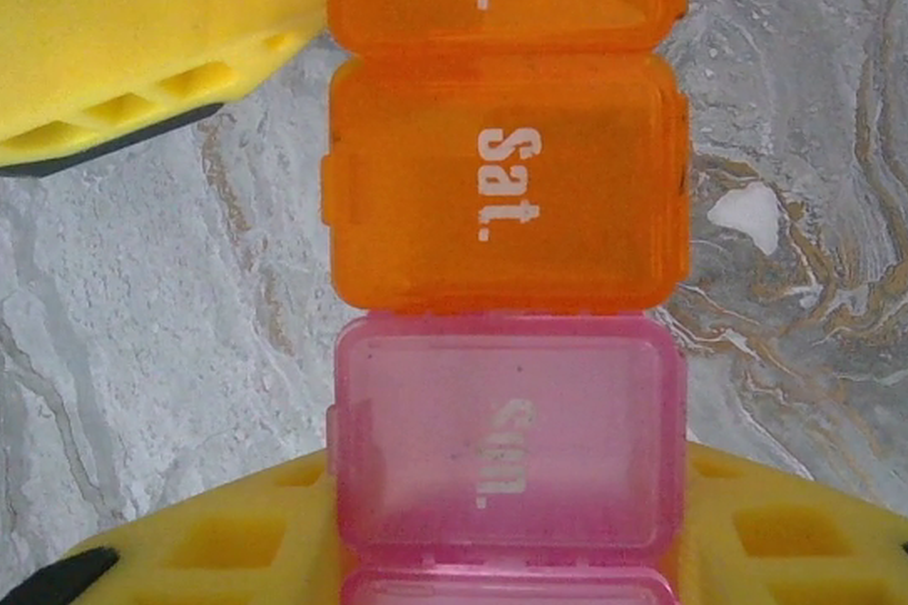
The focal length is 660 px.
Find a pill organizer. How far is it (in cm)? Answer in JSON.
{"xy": [492, 184], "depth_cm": 7.2}
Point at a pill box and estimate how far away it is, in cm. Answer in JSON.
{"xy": [492, 437], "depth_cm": 7.2}
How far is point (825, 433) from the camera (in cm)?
17.2
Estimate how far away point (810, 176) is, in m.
0.19
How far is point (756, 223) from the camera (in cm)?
19.0
